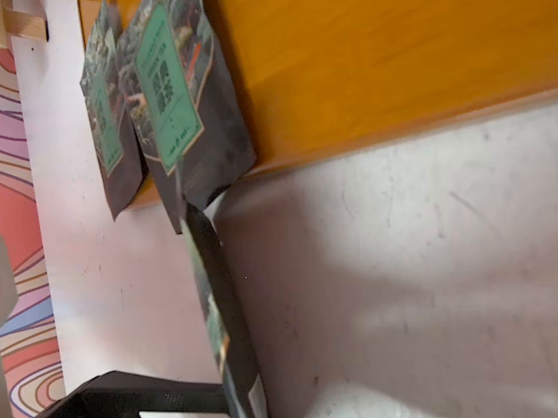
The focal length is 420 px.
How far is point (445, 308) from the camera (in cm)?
9.4
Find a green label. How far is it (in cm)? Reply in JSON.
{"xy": [178, 128], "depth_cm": 15.5}
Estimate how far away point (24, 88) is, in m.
0.546
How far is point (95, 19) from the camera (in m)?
0.220
